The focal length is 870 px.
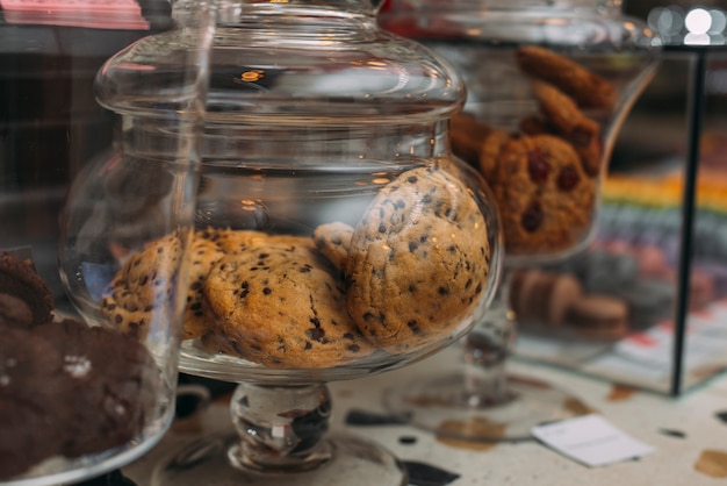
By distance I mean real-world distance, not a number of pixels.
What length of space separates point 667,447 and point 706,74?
1.19ft

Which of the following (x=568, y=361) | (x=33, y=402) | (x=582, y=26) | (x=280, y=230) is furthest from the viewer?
(x=568, y=361)

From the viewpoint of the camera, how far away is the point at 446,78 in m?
0.54

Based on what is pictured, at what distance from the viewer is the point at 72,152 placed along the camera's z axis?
43cm

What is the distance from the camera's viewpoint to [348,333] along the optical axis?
493mm

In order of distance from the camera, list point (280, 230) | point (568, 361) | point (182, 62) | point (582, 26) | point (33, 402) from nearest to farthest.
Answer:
point (33, 402)
point (182, 62)
point (280, 230)
point (582, 26)
point (568, 361)

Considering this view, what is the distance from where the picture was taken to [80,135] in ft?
1.44

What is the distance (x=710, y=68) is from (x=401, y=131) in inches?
18.8

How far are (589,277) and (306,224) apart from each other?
634mm

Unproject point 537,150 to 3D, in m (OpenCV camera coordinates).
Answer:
(0.14, -0.08, 0.71)

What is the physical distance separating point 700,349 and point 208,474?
0.56 m

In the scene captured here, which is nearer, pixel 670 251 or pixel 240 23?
pixel 240 23

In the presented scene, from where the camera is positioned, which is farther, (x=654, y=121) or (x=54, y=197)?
(x=654, y=121)

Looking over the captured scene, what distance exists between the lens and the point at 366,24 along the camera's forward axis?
22.3 inches

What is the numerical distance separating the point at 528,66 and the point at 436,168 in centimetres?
23

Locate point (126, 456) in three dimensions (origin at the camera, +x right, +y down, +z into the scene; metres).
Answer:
(-0.11, 0.10, 0.39)

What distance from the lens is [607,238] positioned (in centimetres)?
110

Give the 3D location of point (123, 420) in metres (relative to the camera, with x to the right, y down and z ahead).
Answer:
(-0.11, 0.08, 0.39)

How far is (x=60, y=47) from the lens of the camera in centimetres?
44

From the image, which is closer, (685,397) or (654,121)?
(685,397)

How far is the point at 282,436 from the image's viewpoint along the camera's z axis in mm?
591

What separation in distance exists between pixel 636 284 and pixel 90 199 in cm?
73

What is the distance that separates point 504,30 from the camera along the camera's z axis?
0.76 m
